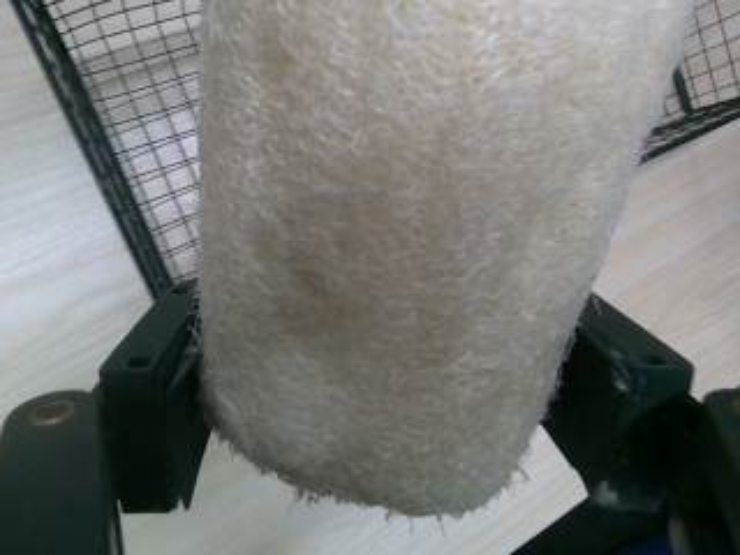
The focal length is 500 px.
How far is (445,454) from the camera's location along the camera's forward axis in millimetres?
65

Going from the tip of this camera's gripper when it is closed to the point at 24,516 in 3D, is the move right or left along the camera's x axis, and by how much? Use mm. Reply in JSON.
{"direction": "left", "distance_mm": 33}

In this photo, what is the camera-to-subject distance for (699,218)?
370 mm

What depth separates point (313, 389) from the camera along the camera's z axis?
0.061m

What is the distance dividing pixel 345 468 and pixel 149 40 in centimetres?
24.1

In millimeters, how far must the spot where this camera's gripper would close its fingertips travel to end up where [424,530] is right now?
230

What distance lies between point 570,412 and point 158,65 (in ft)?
0.774

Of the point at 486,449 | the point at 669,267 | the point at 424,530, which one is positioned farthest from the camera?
the point at 669,267

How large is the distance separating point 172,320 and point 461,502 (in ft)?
0.171

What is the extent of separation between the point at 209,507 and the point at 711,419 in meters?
0.240

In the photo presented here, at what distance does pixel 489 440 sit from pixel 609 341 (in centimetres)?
2.6

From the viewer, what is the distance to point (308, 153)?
48 millimetres

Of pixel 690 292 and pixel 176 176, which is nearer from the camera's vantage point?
pixel 176 176

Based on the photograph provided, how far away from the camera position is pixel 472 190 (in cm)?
4.9

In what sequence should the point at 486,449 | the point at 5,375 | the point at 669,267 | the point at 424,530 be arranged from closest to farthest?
the point at 486,449
the point at 5,375
the point at 424,530
the point at 669,267

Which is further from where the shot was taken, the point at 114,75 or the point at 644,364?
the point at 114,75

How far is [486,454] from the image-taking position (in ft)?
0.222

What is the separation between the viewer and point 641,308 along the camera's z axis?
35.1 cm

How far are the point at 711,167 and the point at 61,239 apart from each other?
0.415 meters

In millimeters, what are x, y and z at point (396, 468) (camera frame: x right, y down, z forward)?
(3, 24, 65)

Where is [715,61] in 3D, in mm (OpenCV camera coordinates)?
(242, -152, 375)

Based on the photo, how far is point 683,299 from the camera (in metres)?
0.365

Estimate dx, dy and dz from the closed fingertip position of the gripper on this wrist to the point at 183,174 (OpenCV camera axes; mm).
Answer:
(-91, -58, 126)

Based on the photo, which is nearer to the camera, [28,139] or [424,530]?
[28,139]

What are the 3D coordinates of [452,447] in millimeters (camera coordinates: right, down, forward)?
(10, 22, 65)

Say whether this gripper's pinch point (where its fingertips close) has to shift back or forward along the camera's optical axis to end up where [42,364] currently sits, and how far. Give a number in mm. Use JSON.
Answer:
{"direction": "forward", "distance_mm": 103}

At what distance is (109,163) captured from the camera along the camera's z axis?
225mm
